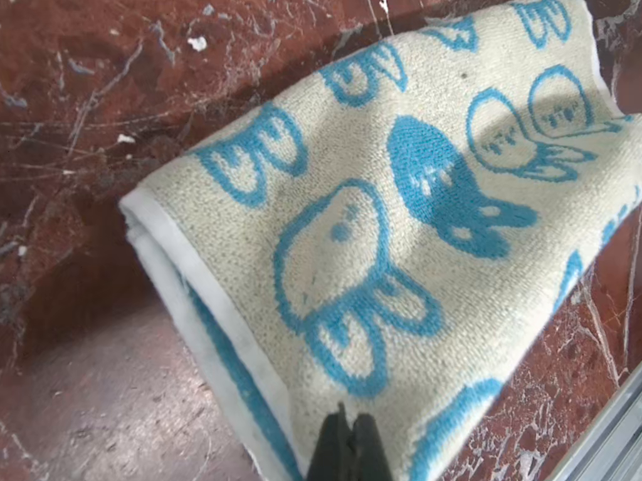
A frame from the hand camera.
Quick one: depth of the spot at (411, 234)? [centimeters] approx. 15.9 cm
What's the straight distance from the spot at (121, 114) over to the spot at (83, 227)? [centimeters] approx. 3.7 cm
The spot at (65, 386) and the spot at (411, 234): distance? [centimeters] approx. 12.6 cm
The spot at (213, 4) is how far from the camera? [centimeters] approx. 15.6 cm
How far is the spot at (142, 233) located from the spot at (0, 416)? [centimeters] approx. 6.8 cm
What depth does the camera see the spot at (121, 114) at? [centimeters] approx. 14.7 cm
